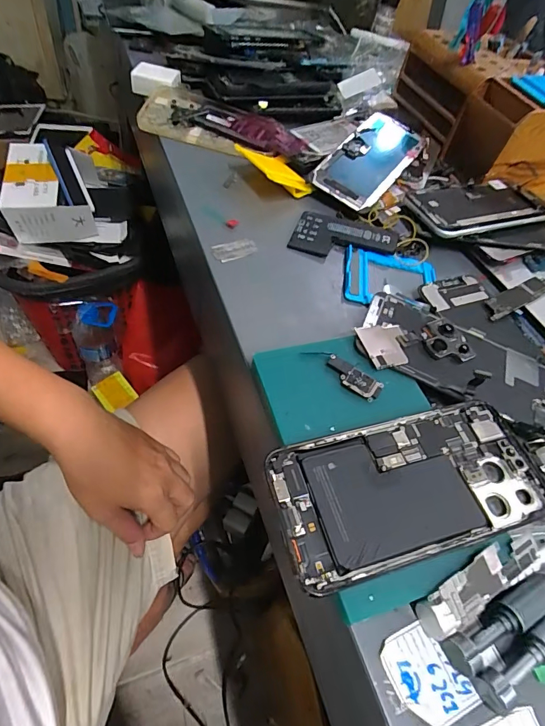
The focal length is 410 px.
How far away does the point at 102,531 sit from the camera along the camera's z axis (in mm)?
424

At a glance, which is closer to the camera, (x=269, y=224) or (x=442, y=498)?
(x=442, y=498)

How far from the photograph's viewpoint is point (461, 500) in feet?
0.785

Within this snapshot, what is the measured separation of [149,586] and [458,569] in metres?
0.362

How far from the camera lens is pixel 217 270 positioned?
1.168 ft

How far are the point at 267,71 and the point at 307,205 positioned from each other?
244mm

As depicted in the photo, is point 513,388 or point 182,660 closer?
point 513,388

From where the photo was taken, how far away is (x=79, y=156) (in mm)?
810

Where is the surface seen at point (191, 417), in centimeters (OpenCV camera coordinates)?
(-9.8, 6.5, 50.2)

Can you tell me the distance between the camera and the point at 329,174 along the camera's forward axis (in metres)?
0.430

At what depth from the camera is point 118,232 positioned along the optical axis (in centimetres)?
83.4

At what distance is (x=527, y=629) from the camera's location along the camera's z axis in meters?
0.219

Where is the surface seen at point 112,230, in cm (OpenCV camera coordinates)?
(-32.8, -27.1, 83.3)

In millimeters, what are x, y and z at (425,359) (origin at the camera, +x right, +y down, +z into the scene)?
(112, -3, 305)

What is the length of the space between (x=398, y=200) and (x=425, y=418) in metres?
0.268

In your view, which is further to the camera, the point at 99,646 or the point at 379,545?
the point at 99,646

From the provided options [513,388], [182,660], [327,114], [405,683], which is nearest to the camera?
[405,683]

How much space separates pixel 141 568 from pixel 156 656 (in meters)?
0.452

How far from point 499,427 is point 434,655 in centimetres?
13.6

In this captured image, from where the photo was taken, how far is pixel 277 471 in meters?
0.236

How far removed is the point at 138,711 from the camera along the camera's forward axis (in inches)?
28.86

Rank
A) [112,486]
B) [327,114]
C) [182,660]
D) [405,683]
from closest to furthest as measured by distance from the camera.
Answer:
[405,683], [112,486], [327,114], [182,660]

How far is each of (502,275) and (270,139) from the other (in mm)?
291
